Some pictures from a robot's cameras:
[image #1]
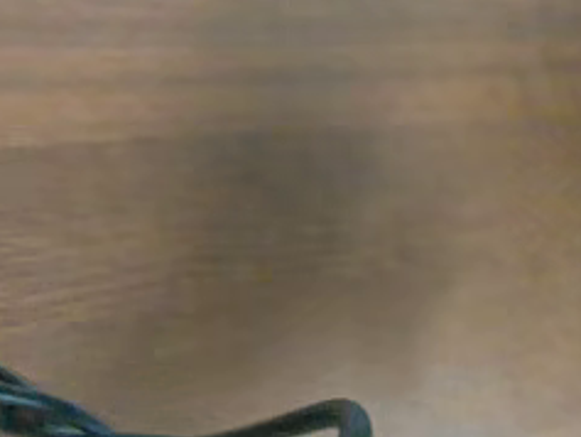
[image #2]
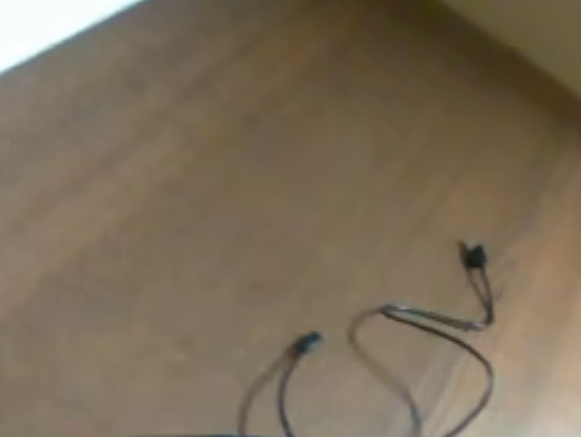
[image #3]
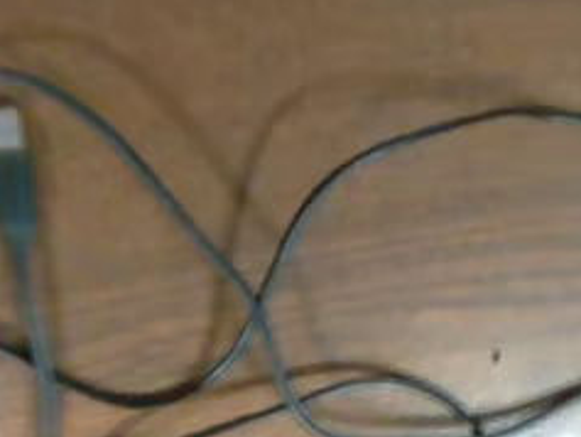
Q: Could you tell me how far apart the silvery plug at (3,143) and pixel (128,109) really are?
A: roughly 4.1 cm
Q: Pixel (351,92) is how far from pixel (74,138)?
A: About 9.4 cm.
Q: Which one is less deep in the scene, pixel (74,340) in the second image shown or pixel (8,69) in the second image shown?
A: Pixel (74,340) in the second image shown is nearer.
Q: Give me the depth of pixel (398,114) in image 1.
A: 58.9 cm or so.
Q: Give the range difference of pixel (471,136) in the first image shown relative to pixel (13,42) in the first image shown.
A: I'd say 13.9 cm.
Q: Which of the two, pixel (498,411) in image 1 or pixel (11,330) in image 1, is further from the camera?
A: Pixel (498,411) in image 1 is farther.
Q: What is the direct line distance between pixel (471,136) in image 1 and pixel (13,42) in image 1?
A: Around 33.3 cm.
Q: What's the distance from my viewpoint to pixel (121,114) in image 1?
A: Roughly 49.1 cm.
